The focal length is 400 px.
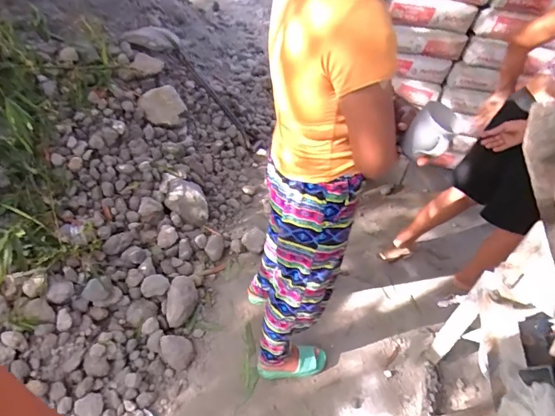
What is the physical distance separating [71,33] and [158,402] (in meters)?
1.853

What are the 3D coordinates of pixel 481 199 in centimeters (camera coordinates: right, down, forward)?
(80.2, -3.3, 161.8)

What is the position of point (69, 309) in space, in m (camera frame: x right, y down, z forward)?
(-0.740, 0.364, 1.397)

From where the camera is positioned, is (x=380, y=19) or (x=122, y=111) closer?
(x=380, y=19)

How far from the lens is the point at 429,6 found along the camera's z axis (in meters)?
1.597

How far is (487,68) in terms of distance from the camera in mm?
1774

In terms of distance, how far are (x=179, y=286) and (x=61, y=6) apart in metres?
1.703

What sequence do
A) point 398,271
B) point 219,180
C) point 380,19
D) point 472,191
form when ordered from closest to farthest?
point 380,19 < point 472,191 < point 398,271 < point 219,180

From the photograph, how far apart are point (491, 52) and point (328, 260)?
1357 millimetres

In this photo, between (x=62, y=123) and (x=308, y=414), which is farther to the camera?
(x=62, y=123)

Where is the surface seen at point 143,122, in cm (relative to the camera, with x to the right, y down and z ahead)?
(-68.3, -43.6, 202.8)

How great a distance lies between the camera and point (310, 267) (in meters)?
1.012

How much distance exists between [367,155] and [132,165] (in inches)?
53.12

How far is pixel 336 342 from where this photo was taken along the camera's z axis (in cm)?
156.8

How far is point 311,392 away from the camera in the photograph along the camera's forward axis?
1428mm

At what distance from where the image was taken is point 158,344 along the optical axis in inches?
57.48

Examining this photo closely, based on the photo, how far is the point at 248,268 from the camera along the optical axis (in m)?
1.820

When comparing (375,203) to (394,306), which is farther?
(375,203)

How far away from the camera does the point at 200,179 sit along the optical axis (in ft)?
6.607

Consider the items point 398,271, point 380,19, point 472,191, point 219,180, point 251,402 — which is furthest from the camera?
point 219,180

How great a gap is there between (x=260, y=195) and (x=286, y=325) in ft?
3.401

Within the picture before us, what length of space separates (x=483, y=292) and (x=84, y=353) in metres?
1.259

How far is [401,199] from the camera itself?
2284 millimetres
